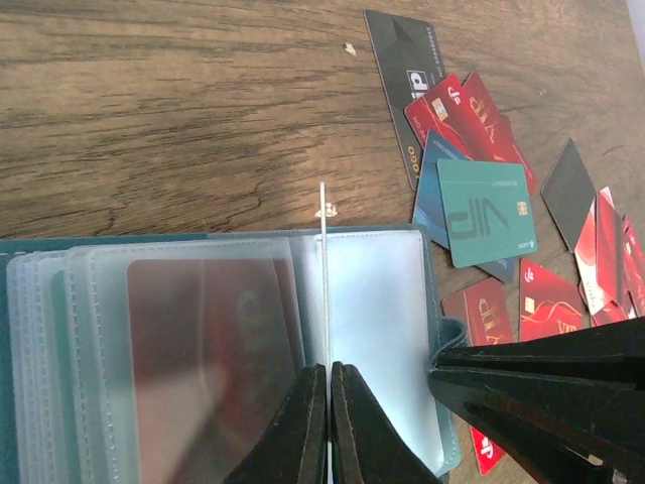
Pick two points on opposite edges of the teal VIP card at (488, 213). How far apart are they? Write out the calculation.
Physical size ≈ 5.4 cm
Endpoints: (480, 161), (495, 259)
Size in the image = √((495 - 480)² + (259 - 161)²) = 99 px
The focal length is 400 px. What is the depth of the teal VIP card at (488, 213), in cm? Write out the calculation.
Distance = focal length · physical size / size in the image = 400 · 5.4 / 99 = 21.8 cm
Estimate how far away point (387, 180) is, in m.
0.171
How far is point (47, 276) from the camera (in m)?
0.082
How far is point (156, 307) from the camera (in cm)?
9.1
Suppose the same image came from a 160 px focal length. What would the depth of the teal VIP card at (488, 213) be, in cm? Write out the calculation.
Distance = focal length · physical size / size in the image = 160 · 5.4 / 99 = 8.7 cm
